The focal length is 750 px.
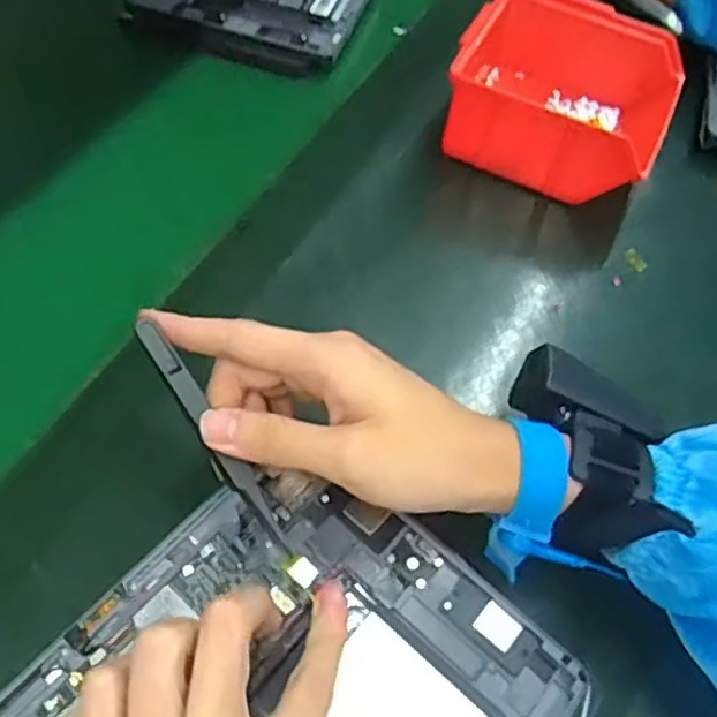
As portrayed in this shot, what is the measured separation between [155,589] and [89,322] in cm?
17.6

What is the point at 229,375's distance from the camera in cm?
31.9

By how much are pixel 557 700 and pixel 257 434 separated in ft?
0.524

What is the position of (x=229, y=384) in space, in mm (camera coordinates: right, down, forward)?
(-55, 11, 319)

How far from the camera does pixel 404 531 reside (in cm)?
33.1

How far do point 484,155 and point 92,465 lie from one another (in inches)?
11.94

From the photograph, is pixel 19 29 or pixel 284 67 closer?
pixel 284 67

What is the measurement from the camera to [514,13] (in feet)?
1.740

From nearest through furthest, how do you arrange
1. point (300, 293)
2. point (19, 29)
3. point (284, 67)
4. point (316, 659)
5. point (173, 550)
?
point (316, 659), point (173, 550), point (300, 293), point (284, 67), point (19, 29)

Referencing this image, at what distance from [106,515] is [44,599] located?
45mm

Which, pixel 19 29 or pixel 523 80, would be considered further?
pixel 19 29

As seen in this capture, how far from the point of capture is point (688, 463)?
320mm

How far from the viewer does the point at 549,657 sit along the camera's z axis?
31.0 cm

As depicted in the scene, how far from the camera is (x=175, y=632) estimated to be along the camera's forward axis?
24.5 cm

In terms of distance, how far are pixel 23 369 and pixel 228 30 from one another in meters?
0.306

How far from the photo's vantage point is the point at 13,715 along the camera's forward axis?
10.99 inches

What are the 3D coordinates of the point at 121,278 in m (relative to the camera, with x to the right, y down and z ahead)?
(-0.140, -0.047, 0.440)

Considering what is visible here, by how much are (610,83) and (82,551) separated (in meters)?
0.464

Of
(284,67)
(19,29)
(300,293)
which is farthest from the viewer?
(19,29)

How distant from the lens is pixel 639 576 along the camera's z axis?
329mm

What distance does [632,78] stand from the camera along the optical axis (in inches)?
20.88

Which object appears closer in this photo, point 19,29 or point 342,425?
point 342,425

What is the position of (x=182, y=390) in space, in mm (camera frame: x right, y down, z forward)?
(-72, 13, 308)
